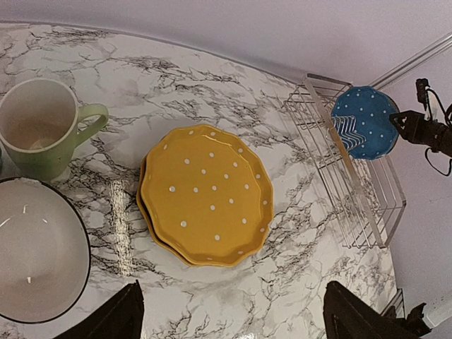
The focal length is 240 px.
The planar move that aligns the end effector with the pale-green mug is 20.8 cm to the left and 6.2 cm up.
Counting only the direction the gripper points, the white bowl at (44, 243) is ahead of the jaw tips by 8.8 cm.
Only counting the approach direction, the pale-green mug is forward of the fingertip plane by 14.4 cm.
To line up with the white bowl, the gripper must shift left.
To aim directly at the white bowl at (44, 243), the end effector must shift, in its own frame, down.
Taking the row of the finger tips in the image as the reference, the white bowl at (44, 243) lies above it.
